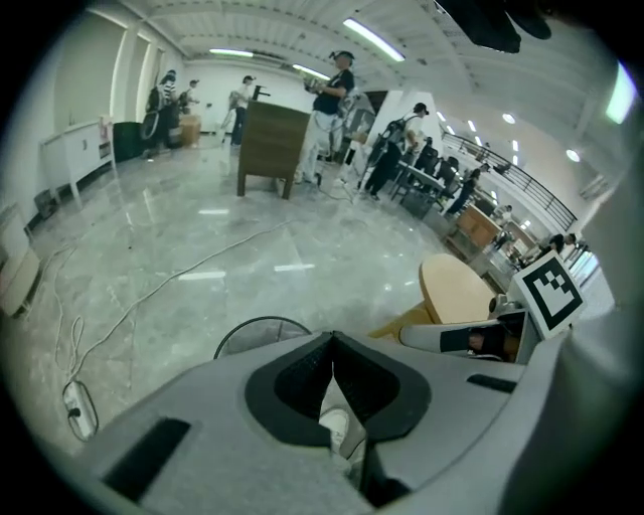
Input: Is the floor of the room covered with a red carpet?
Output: No, the floor is shiny, pale and hard.
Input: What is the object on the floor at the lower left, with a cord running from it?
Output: It is a white power strip.
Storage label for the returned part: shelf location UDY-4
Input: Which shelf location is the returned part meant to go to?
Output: Shelf location UDY-4
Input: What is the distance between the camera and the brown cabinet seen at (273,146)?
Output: 0.95 m.
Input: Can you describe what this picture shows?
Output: A wide-angle view from above a gripper shows a large bright room with a shiny floor, where several people are standing and working around furniture.
